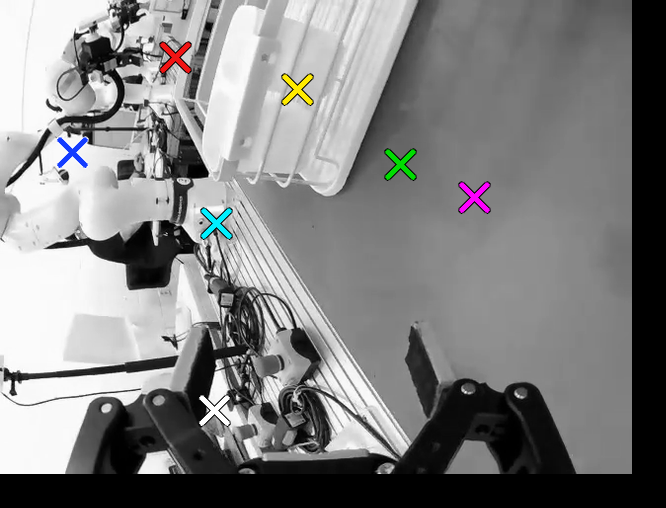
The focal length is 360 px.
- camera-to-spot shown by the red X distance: 202.5cm
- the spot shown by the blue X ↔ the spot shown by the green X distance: 417.7cm
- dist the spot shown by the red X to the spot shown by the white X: 211.6cm
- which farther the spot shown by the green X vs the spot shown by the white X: the spot shown by the white X
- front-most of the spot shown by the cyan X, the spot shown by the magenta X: the spot shown by the magenta X
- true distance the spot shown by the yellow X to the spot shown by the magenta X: 18.0cm
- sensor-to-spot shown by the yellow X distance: 30.2cm
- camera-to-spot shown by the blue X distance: 326.3cm
